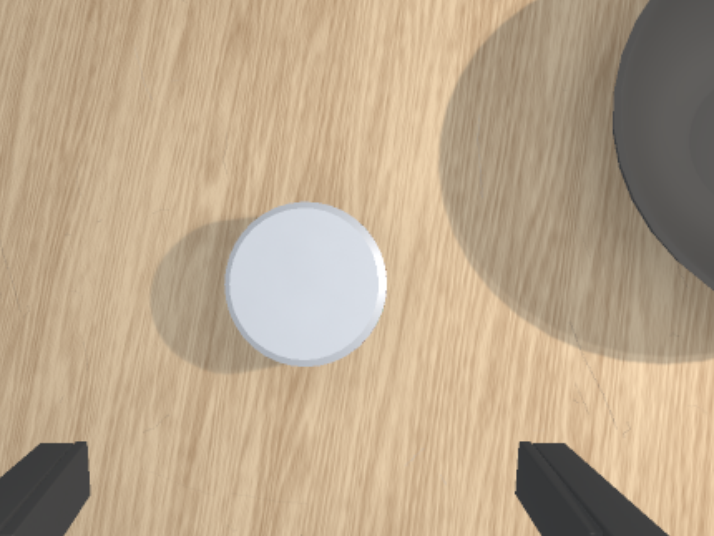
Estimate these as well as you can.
<question>What's the camera's distance to the can located at (306, 284) (mm)? Roughly is fine.</question>
<answer>Roughly 247 millimetres.</answer>
<question>Depth to point (241, 350), please. Report lengths in mm. Roughly is fine.</question>
<answer>Roughly 283 millimetres.</answer>
<question>How far back from the lens is point (364, 253) (mm)? Roughly is fine.</question>
<answer>Roughly 246 millimetres.</answer>
<question>So how far away from us is point (188, 442) in this picture (mm)? Roughly is fine.</question>
<answer>Roughly 283 millimetres.</answer>
<question>What's the depth to point (679, 352) (mm)? Roughly is fine.</question>
<answer>Roughly 271 millimetres.</answer>
<question>From the camera's point of view, is point (369, 410) more than 200 millimetres away? Yes or no?</question>
<answer>Yes.</answer>
<question>What is the distance between the camera and point (171, 397) (mm)? Roughly is fine.</question>
<answer>Roughly 284 millimetres.</answer>
